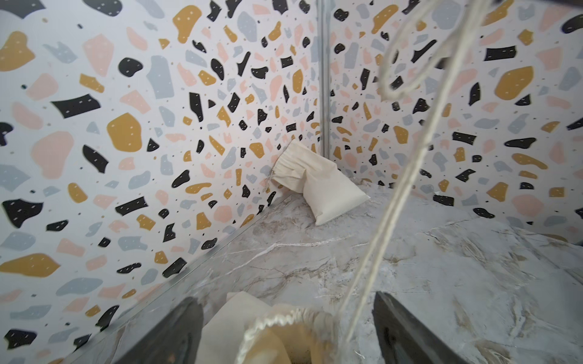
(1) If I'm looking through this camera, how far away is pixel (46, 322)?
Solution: 0.353m
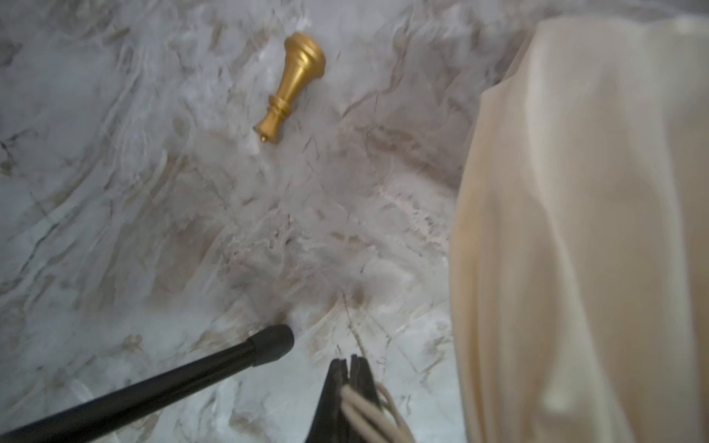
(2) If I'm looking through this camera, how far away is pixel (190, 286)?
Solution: 0.168m
